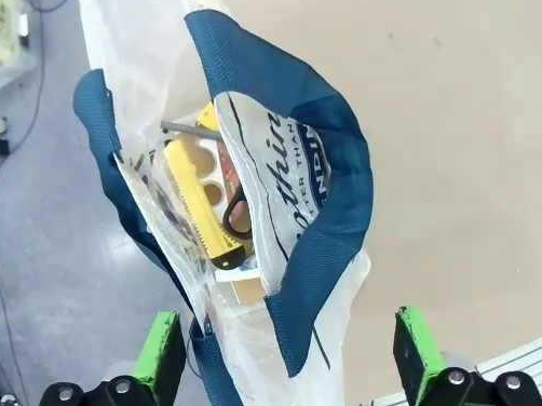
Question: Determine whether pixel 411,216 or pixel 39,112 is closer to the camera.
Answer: pixel 411,216

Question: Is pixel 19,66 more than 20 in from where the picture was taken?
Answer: Yes.

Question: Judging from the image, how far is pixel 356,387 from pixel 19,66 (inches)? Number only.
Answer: 63.1

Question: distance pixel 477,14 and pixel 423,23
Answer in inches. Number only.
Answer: 3.1

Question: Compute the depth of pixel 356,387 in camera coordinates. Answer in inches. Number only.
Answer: 17.7

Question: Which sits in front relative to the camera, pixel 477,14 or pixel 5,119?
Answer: pixel 477,14

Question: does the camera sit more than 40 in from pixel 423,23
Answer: No.

